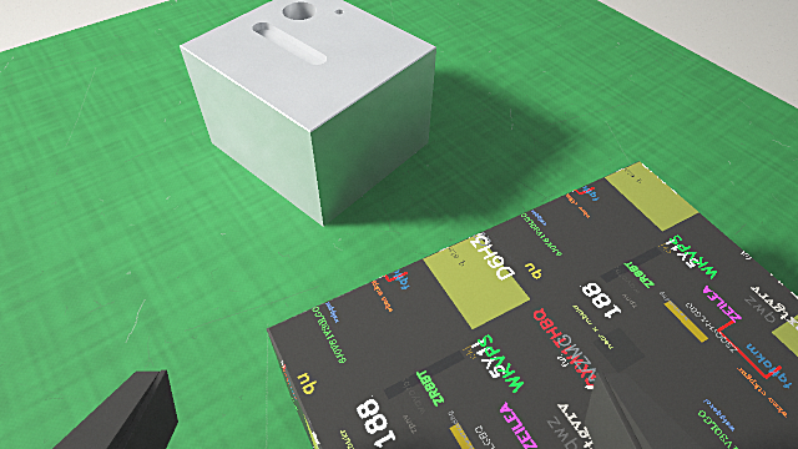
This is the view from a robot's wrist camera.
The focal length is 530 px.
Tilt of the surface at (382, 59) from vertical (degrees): 90
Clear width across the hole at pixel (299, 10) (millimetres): 20
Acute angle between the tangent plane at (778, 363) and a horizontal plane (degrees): 0
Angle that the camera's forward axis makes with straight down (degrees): 39
